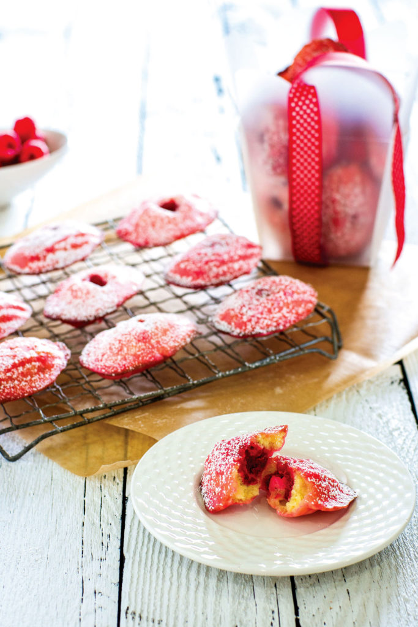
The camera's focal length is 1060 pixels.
Query: Please determine whether pixel (92, 433) is closer to the camera than the red polka dot ribbon at (312, 145).
Options: Yes | No
Result: Yes
Query: Please determine whether pixel (369, 229) is closer to the camera than pixel (144, 411).
Options: Yes | No
Result: No
Query: Find the depth of the ribbon tail at (399, 190).
Options: 46cm | 81cm
Result: 81cm
Query: Can you tell how far pixel (391, 108) is from the camera?
Options: 59cm | 83cm
Result: 83cm
